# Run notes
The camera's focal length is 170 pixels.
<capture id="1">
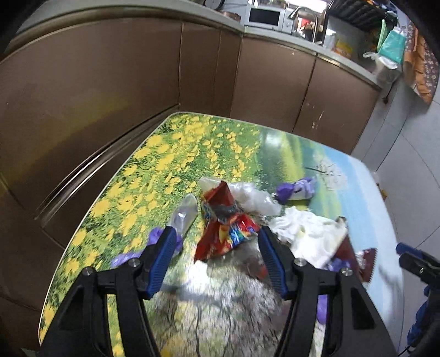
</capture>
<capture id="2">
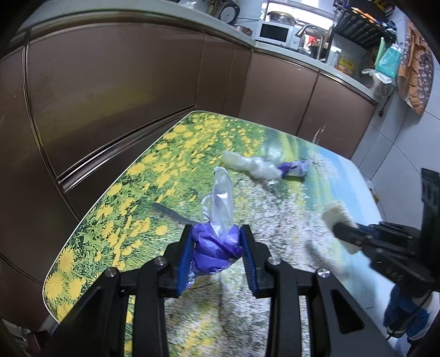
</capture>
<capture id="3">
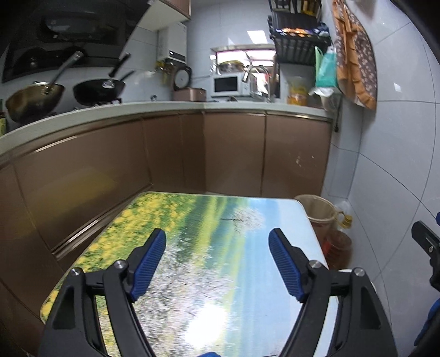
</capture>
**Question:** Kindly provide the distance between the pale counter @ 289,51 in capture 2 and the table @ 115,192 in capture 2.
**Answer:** Approximately 1159 mm

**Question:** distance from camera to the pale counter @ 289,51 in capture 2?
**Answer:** Approximately 736 mm

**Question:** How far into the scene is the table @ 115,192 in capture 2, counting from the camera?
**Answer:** Approximately 226 mm

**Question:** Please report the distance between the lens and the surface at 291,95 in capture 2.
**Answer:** Approximately 923 mm

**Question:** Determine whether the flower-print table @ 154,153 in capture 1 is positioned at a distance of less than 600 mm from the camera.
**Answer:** Yes

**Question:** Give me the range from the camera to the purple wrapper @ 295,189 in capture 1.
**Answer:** Approximately 224 mm

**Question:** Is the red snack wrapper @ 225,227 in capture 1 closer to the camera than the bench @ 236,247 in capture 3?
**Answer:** Yes

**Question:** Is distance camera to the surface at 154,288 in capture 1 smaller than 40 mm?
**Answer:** No

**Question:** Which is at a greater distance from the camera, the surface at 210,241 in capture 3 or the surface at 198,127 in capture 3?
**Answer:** The surface at 198,127 in capture 3

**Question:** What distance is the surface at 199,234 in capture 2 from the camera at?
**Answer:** Approximately 107 mm

